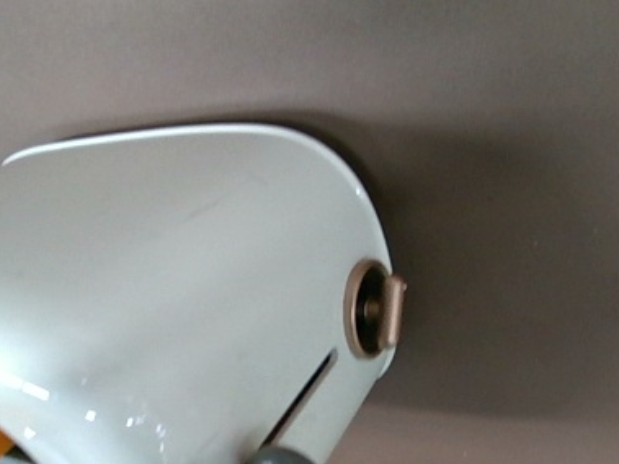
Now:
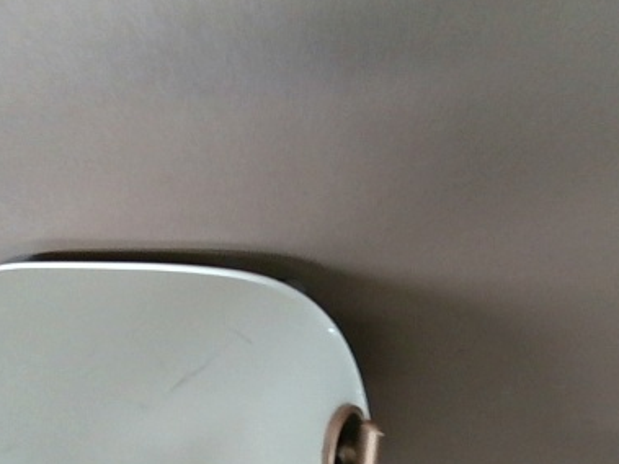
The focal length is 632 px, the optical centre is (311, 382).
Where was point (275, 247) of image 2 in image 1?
[292, 101]
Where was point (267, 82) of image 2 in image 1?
out of view
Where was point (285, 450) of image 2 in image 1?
[304, 292]
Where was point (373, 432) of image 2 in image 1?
[397, 285]
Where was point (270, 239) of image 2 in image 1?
[286, 92]
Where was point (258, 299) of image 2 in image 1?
[275, 149]
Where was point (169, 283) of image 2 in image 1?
[184, 143]
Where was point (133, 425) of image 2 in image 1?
[146, 255]
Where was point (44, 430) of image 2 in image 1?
[58, 263]
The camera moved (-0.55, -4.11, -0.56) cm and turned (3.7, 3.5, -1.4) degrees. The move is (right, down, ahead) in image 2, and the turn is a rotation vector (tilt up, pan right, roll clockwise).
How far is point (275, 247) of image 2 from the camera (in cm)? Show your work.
Match in image 1: (292, 101)
Lens distortion: small
Without the rotation = (292, 101) rotated by (-3.7, -3.5, 1.4) degrees = (260, 147)
Shift in y = 147 - 247 = -100 px
Pixels from centre = 147 - 382 = -235 px
Depth = (focal length * move down - pixels from centre * move ahead) / shift = (632 * (-4.11) - (-235) * (-0.56)) / (-100) = (-2597.52 - 131.6) / (-100) = -2729.12 / (-100) = 27.3 cm
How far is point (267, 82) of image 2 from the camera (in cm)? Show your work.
Match in image 1: out of view, so can't triangulate
Estimated depth ≈ 22.6 cm
